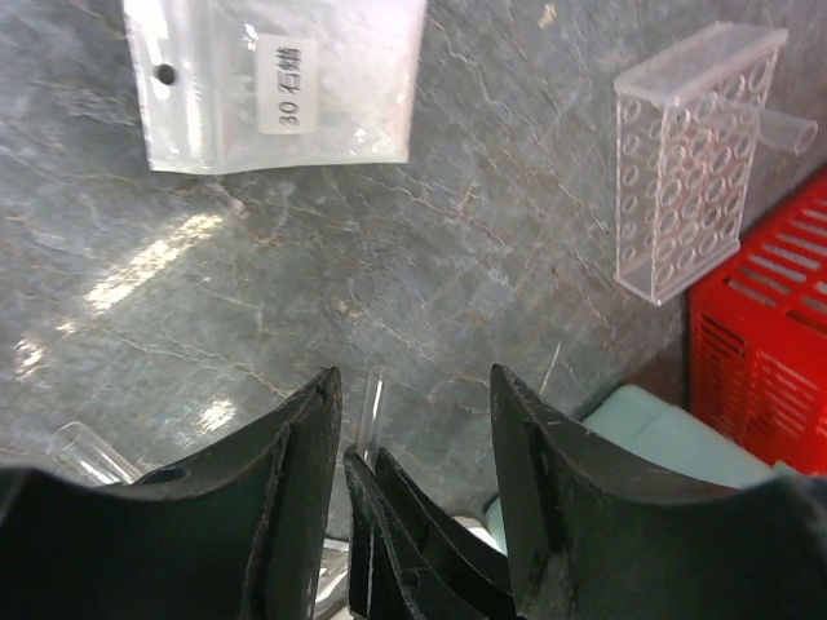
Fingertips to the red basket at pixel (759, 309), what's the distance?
303 mm

